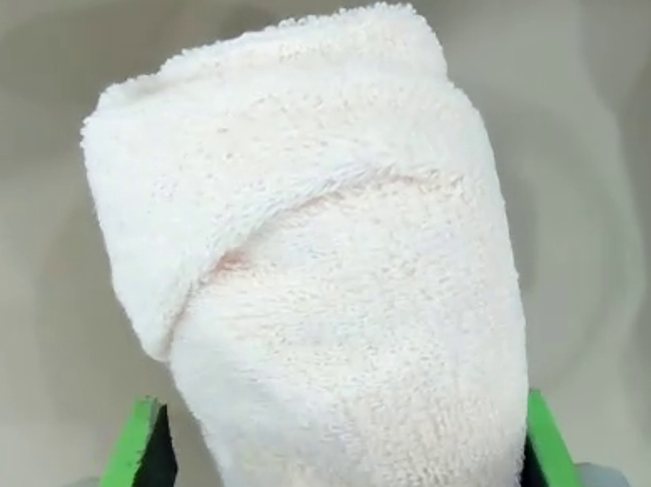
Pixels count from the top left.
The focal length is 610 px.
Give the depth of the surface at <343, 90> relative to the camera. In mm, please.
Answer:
Looks like 99 mm.
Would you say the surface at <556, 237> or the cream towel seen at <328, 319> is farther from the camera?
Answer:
The surface at <556, 237> is more distant.
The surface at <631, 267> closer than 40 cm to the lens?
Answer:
yes
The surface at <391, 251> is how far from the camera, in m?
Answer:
Looks like 0.100 m.
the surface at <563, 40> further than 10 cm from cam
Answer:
yes
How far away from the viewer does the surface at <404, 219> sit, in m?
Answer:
About 0.100 m from the camera.
